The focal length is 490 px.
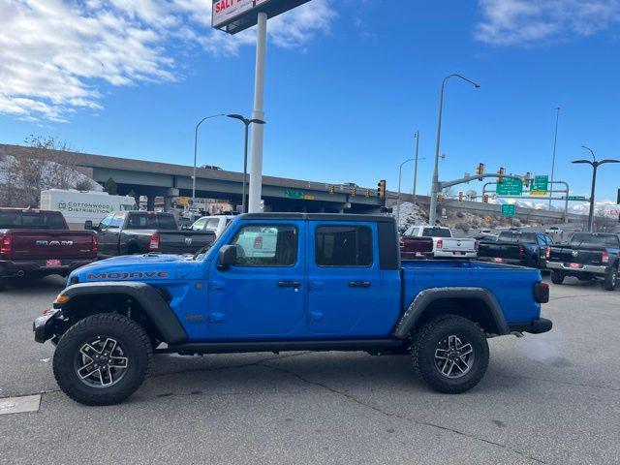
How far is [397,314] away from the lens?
16.1 feet

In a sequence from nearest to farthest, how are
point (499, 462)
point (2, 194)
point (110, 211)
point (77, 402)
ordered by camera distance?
point (499, 462) → point (77, 402) → point (110, 211) → point (2, 194)

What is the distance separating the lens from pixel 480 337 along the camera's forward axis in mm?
4957

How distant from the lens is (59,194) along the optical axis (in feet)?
82.5

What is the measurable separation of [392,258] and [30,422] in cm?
352

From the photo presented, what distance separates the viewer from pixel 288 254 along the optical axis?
4840mm

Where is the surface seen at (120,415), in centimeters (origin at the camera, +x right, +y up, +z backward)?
(-164, -158, -421)

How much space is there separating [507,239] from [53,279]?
16.5 m

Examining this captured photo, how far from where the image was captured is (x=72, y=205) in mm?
25750

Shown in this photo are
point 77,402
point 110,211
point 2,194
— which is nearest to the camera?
point 77,402

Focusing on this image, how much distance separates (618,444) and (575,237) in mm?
14711

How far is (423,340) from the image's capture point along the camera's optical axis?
489cm

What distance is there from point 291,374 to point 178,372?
124 cm

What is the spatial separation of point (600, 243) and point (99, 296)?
1659 cm

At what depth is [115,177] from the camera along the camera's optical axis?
168ft

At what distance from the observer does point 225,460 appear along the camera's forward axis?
3473 millimetres

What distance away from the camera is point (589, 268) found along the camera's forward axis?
14.3 metres

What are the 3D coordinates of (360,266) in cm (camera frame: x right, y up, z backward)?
(51, -35, -491)

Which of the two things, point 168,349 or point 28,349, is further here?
point 28,349

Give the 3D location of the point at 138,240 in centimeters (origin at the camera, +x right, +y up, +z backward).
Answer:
(-491, -24, -1394)

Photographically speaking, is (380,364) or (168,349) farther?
(380,364)

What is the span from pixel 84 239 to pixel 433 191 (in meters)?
25.3

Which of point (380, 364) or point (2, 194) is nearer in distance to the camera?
point (380, 364)
